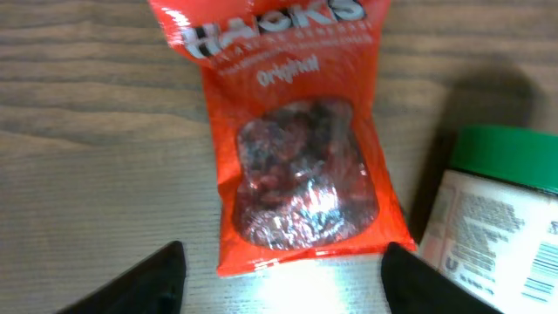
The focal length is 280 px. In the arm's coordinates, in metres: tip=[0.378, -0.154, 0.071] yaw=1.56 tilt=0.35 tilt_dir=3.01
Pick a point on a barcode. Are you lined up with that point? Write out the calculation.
Barcode: at (541, 280)
Where the gripper would land: (275, 212)
Error right in the picture ≈ 0.110 m
Error up in the picture ≈ -0.019 m
Picture right, in the arm's axes = (cos(yaw), sin(yaw)) = (cos(1.56), sin(1.56)) = (0.011, 1.000)
Picture up, in the arm's axes = (-sin(yaw), cos(yaw)) = (-1.000, 0.011)
Move = error right × picture right + error up × picture up = 0.110 × (0.011, 1.000) + (-0.019) × (-1.000, 0.011) = (0.020, 0.110) m
Target = tip + move = (0.378, -0.154) + (0.020, 0.110) = (0.398, -0.044) m
Distance to move = √(0.020² + 0.110²) = 0.112 m
Lined up (within 0.02 m)? 0.112 ≥ 0.02, so no
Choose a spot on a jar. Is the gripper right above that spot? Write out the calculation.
Jar: at (489, 244)
Where the gripper would land: (275, 212)
Error right in the picture ≈ 0.096 m
Error up in the picture ≈ -0.008 m
Picture right, in the arm's axes = (cos(yaw), sin(yaw)) = (cos(1.56), sin(1.56)) = (0.011, 1.000)
Picture up, in the arm's axes = (-sin(yaw), cos(yaw)) = (-1.000, 0.011)
Move = error right × picture right + error up × picture up = 0.096 × (0.011, 1.000) + (-0.008) × (-1.000, 0.011) = (0.009, 0.096) m
Target = tip + move = (0.378, -0.154) + (0.009, 0.096) = (0.387, -0.058) m
Distance to move = √(0.009² + 0.096²) = 0.096 m
Lined up (within 0.02 m)? 0.096 ≥ 0.02, so no
